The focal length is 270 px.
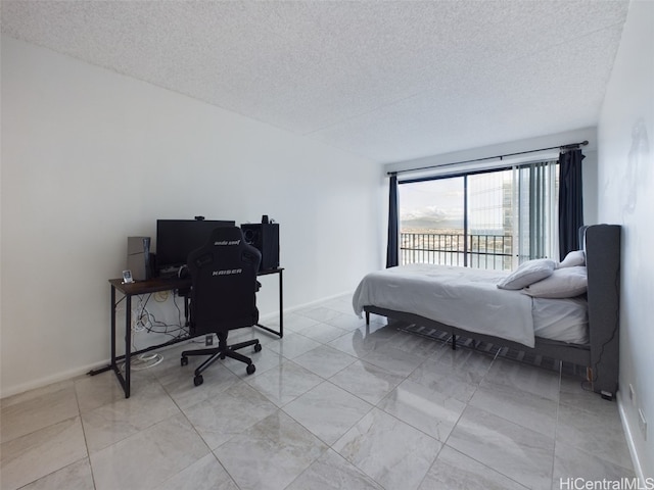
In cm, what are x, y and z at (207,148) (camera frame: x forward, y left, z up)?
(297, 129, 105)

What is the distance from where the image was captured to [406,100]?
9.45ft

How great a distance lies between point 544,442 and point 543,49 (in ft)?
8.67

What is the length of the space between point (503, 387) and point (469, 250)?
344 centimetres

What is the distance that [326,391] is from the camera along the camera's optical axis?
2.01m

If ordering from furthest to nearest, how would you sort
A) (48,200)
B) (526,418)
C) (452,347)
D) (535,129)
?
(535,129) > (452,347) > (48,200) > (526,418)

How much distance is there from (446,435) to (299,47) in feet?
9.04

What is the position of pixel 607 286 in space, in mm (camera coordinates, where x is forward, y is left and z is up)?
(1863, -1905, -281)

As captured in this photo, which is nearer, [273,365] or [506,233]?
[273,365]

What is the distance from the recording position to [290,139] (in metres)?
3.83

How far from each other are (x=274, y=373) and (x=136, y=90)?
279 centimetres

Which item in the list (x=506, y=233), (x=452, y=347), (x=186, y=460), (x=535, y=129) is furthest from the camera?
(x=506, y=233)

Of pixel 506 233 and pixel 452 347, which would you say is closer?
pixel 452 347

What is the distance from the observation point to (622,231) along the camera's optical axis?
69.2 inches

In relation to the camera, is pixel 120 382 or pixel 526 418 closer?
pixel 526 418

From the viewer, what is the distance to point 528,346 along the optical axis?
2.17 metres

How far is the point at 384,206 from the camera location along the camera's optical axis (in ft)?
18.6

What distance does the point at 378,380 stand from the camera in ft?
7.07

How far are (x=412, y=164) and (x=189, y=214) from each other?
4.10 m

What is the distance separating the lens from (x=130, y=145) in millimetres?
2453

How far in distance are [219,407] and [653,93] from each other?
2.81 meters

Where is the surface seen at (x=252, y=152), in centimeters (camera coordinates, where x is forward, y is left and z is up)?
(338, 91, 114)

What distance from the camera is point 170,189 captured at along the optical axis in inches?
106
